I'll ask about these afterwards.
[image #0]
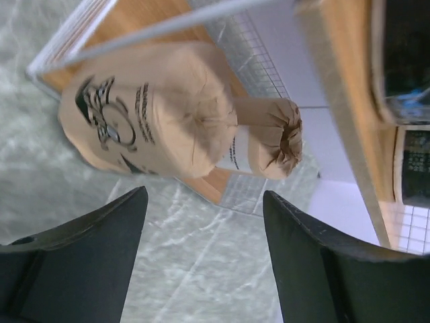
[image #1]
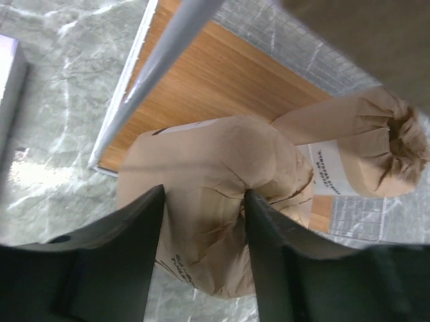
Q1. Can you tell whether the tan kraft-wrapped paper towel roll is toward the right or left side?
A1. right

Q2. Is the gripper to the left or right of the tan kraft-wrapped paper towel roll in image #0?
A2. right

